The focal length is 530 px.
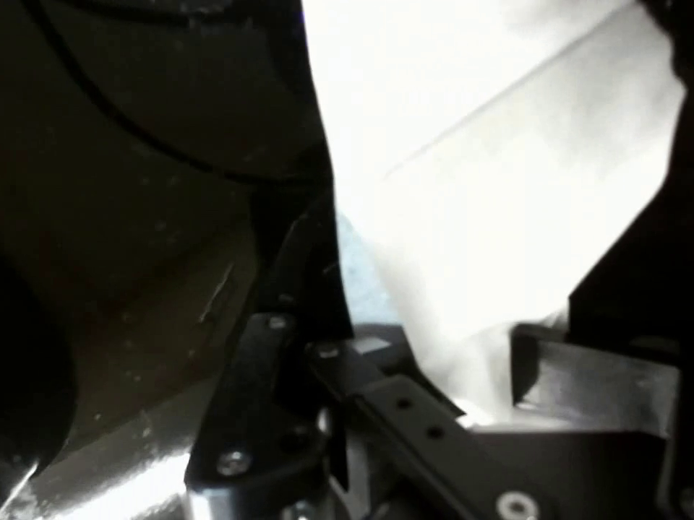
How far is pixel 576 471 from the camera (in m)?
0.081

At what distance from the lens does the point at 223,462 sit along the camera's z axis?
0.084 meters

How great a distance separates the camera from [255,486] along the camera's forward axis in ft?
0.260

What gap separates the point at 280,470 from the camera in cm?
8.1

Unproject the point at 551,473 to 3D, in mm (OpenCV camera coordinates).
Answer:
(32, 33, 81)

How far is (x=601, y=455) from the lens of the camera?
83 millimetres

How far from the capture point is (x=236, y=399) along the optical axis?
9.8cm

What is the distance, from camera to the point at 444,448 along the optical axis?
0.077 metres

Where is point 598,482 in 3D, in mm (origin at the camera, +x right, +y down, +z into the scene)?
(38, 34, 78)

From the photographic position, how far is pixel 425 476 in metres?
0.075

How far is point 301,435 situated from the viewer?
0.290 ft
